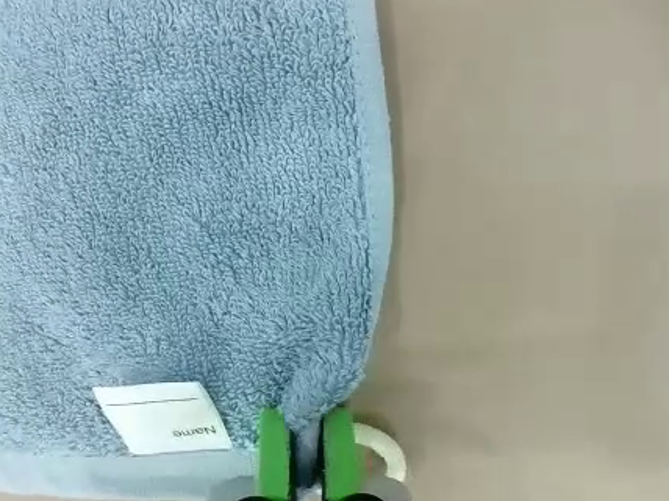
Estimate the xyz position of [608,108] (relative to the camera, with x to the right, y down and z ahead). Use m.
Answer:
(0.069, -0.037, 0.129)

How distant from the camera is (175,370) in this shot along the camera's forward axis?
0.152 meters

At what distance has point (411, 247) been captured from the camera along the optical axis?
5.55 inches

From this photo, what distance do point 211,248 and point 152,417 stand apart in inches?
2.25

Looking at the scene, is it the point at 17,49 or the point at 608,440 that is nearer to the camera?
the point at 17,49

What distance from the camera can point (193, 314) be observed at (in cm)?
14.7

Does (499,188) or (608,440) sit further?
(608,440)

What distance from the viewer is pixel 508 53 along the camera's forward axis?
0.126m

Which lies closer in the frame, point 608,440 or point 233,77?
point 233,77

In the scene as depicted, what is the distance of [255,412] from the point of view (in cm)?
15.6

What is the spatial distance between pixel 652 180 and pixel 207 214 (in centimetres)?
11.7

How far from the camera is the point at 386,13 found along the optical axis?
0.124 meters

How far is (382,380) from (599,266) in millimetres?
67

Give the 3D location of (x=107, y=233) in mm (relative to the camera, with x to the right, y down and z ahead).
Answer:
(-59, -5, 140)

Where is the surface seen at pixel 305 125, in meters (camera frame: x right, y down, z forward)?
(-0.007, -0.030, 0.132)

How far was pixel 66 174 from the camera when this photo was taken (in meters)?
0.136

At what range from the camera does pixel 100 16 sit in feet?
0.406

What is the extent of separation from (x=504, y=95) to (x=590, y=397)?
0.298 ft

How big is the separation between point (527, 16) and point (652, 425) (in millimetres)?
129

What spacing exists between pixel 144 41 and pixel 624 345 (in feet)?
0.501

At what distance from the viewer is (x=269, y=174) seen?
0.445 feet
